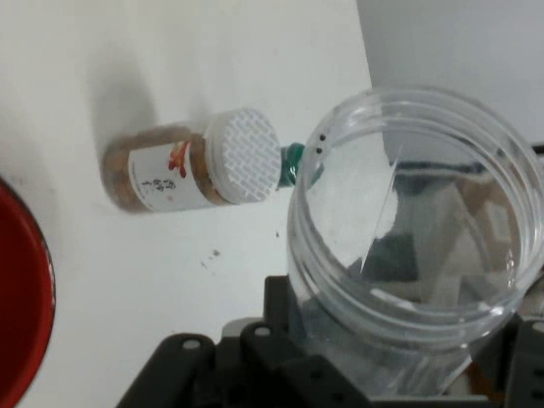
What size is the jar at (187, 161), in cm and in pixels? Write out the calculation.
Actual span ~ 13.1 cm
Endpoints: (103, 172), (280, 151)
Span in pixels = sqrt((280 - 103)**2 + (172 - 151)**2) = 178 px
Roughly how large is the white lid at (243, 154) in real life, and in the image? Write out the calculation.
Actual span ~ 6.0 cm
Endpoints: (240, 109), (247, 201)
Span in pixels = sqrt((247 - 240)**2 + (201 - 109)**2) = 92 px
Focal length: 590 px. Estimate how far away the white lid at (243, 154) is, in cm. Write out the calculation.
Distance from the camera = focal length * actual span / span in pixels = 590 * 6.0 / 92 = 38.5 cm
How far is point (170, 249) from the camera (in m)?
0.49
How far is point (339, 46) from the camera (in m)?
0.75
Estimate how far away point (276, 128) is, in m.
0.63
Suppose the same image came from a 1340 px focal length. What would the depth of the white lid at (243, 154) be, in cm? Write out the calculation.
Distance from the camera = focal length * actual span / span in pixels = 1340 * 6.0 / 92 = 87.4 cm
